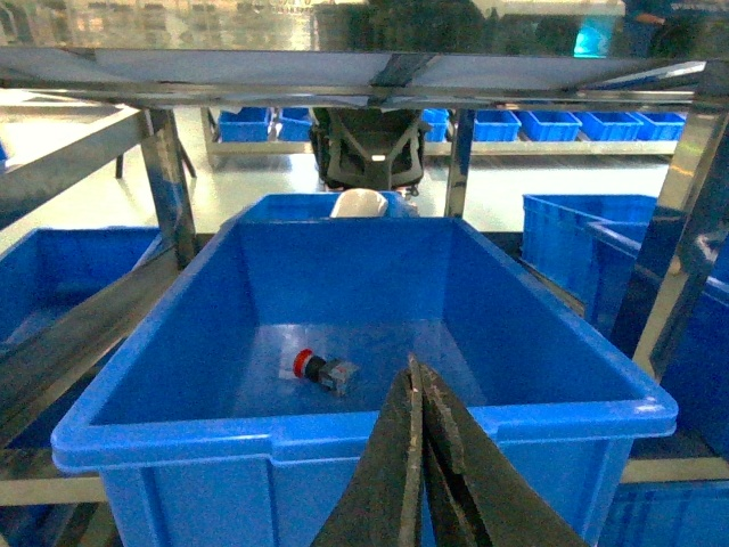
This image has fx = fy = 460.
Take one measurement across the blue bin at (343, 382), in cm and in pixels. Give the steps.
Physical size ≈ 34.7 cm
Endpoints: (93, 382), (652, 382)
Size in pixels = 652 - 93 = 559 px
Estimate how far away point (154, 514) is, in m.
0.258
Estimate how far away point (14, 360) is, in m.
0.546
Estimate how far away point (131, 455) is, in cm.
23.3
